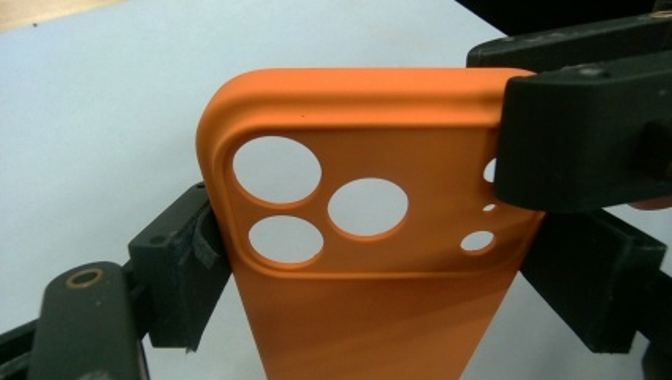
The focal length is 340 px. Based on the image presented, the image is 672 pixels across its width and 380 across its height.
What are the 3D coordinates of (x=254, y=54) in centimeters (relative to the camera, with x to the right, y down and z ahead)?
(-6.9, -11.7, 29.7)

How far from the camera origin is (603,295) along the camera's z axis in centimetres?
6.2

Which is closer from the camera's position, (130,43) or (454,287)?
(454,287)

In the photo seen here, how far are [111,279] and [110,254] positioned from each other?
5.93 inches

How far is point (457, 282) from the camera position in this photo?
0.272ft

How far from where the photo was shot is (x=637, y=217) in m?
0.28

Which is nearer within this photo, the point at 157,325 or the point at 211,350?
the point at 157,325

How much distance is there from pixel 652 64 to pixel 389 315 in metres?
0.07

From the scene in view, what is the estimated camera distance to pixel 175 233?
68 millimetres

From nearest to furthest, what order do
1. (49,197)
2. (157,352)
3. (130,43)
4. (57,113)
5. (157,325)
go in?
(157,325), (157,352), (49,197), (57,113), (130,43)

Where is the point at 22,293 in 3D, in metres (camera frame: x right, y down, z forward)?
(-0.155, 0.052, 0.170)

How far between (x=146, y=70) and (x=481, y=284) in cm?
27.9

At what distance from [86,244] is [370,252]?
184mm

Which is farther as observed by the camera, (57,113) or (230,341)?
(57,113)

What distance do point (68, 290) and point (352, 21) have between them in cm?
35.8

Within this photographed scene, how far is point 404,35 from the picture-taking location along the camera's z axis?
0.36 metres

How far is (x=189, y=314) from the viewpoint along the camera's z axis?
0.07 metres

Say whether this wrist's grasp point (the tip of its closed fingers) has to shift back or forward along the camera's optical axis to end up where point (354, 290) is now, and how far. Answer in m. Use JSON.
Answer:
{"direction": "back", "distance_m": 0.028}

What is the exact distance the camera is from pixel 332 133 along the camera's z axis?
2.30 inches

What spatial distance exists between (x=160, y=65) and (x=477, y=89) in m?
0.28

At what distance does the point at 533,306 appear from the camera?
0.744ft

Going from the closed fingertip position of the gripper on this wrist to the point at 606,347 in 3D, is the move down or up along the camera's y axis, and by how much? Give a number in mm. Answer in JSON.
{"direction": "down", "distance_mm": 25}

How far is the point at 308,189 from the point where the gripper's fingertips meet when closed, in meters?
0.13

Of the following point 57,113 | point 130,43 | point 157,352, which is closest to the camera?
point 157,352

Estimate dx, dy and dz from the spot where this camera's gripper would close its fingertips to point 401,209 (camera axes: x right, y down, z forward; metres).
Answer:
(0.038, 0.008, 0.133)

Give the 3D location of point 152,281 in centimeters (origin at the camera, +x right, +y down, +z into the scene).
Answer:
(-3.6, 1.8, 6.7)

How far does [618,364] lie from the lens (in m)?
0.22
